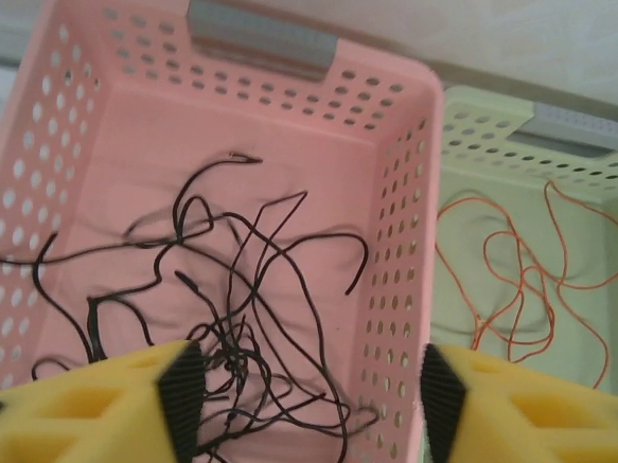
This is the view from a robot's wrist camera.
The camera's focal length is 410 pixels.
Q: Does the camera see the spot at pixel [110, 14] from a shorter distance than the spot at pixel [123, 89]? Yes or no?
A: Yes.
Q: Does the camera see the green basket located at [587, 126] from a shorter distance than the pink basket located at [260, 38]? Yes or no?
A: No.
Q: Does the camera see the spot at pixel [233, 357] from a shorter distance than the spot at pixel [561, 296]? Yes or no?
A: Yes.
